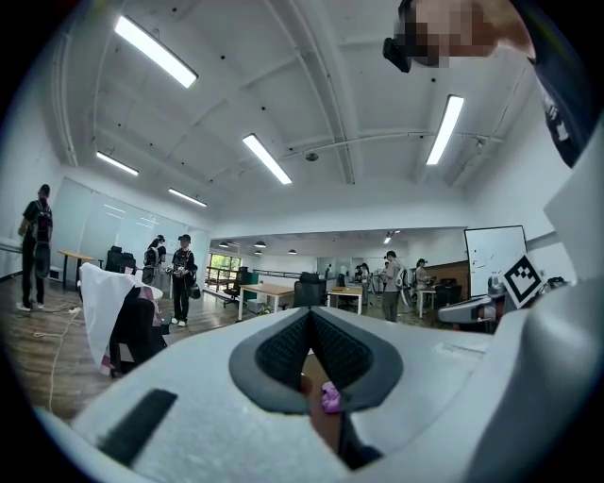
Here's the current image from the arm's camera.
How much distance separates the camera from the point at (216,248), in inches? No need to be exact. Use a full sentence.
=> The camera sees the point at (216,248) at a depth of 208 inches.
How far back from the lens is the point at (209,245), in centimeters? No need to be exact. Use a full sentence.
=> The distance from the camera to the point at (209,245) is 498 centimeters.
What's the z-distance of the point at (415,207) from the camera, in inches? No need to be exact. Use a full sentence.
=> The camera sees the point at (415,207) at a depth of 105 inches.
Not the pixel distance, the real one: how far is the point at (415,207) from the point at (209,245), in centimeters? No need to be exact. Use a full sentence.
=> As the crow flies, the point at (415,207) to the point at (209,245) is 675 centimeters.
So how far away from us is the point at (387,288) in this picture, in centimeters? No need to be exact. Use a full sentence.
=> Looking through the camera, the point at (387,288) is about 284 centimeters away.
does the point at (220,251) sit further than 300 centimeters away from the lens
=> yes
